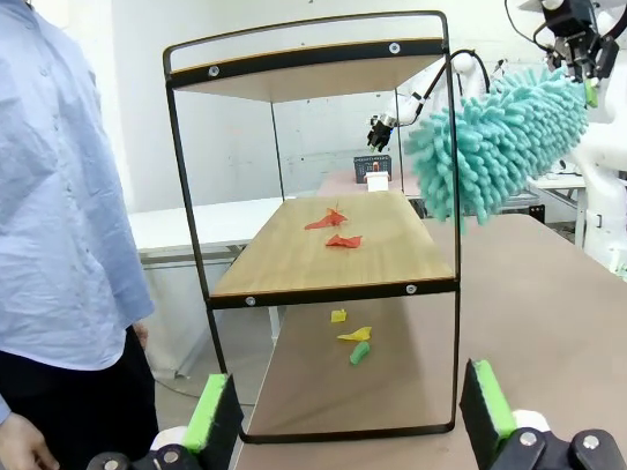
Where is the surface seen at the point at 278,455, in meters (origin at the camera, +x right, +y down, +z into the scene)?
(-0.034, 0.206, 0.353)

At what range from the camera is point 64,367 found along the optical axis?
42.8cm

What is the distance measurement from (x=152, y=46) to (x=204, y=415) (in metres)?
2.363

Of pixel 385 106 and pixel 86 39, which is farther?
pixel 385 106

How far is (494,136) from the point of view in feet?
1.049

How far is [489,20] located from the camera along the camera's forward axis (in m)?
3.037

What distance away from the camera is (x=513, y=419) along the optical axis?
9.9cm

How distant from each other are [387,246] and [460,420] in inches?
7.37

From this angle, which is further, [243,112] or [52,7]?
[243,112]

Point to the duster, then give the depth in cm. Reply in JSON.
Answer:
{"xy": [501, 140], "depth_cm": 32.4}

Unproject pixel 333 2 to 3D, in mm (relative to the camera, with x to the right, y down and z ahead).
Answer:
(150, -1934, 3107)

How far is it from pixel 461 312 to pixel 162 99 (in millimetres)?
2074

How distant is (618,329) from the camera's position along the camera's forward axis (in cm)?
45.0

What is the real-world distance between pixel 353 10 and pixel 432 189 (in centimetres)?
334.0

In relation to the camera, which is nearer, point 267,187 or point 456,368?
point 456,368

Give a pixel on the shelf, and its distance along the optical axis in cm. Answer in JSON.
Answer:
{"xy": [217, 303], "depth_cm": 33.1}

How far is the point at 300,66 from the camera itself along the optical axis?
27.7 cm

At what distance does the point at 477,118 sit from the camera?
327mm

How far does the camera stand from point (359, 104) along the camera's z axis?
3.333 meters
